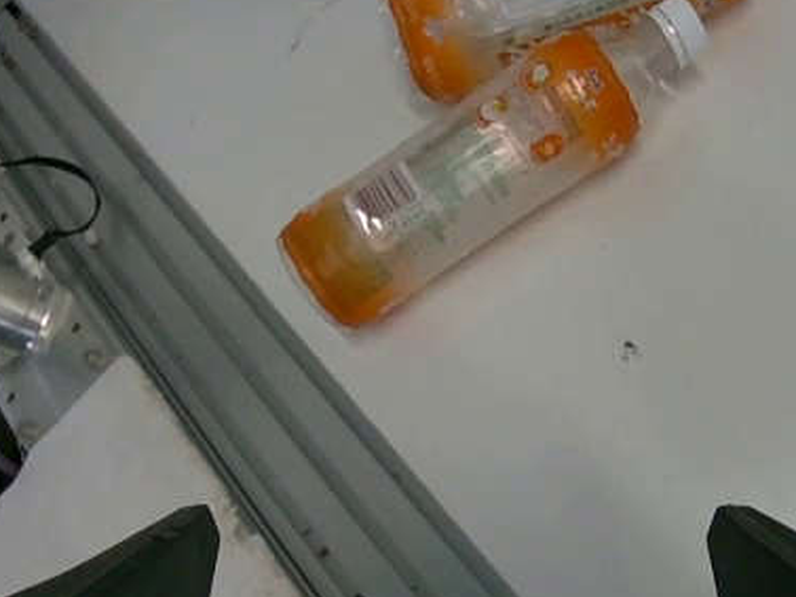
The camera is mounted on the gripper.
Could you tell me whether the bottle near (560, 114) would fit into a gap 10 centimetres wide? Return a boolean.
true
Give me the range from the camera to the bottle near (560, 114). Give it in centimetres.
about 37.0 centimetres
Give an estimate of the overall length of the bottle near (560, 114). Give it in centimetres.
about 22.0 centimetres
